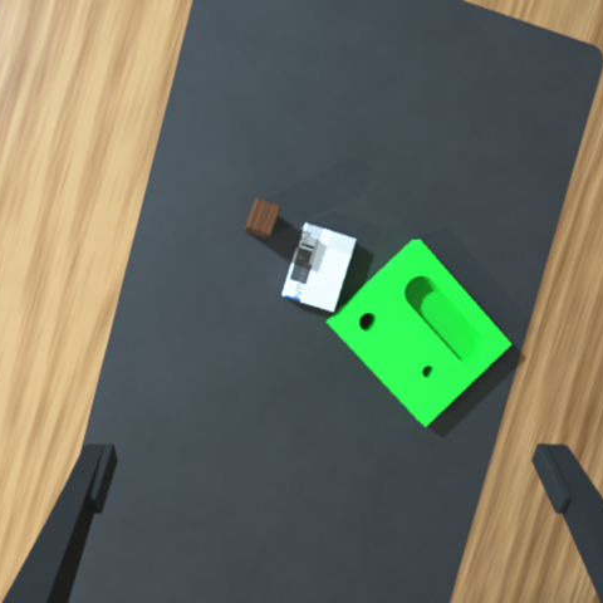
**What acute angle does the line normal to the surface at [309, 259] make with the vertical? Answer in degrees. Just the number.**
0

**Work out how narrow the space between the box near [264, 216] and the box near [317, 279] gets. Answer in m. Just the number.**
0.025

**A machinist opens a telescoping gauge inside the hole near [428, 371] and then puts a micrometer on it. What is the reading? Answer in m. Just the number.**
0.010

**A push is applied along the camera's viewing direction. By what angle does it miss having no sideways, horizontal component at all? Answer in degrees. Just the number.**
9

